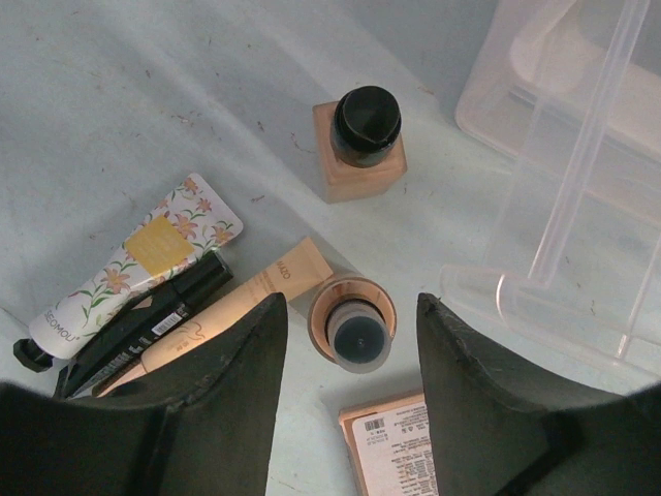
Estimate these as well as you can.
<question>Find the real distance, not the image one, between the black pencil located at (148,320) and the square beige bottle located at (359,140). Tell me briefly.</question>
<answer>Looks like 13.7 cm.</answer>
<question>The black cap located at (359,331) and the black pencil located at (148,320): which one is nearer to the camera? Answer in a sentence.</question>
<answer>The black cap sits closer.</answer>
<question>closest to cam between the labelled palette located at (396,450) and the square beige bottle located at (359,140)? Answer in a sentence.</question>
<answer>Pretty sure it's the square beige bottle.</answer>
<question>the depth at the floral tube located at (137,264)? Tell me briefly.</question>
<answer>Looks like 21.1 cm.</answer>
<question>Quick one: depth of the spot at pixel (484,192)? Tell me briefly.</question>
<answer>Roughly 23.3 cm from the viewpoint.</answer>
